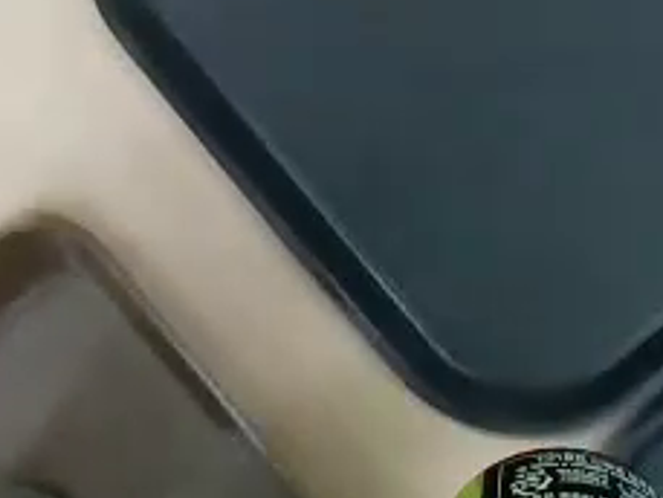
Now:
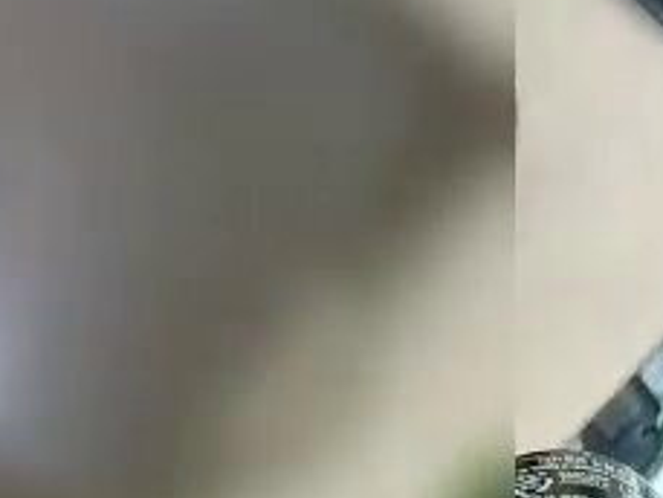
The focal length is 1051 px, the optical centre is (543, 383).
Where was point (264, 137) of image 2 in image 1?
out of view
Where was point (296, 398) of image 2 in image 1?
out of view
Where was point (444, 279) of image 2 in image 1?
out of view
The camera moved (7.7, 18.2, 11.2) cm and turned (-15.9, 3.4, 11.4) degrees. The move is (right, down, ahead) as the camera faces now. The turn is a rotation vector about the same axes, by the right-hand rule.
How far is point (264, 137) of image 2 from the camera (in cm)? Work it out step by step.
Match in image 1: out of view, so can't triangulate
Depth by eye ≈ 35.8 cm
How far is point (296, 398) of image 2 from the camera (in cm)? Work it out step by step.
Match in image 1: out of view, so can't triangulate
Depth by eye ≈ 41.4 cm
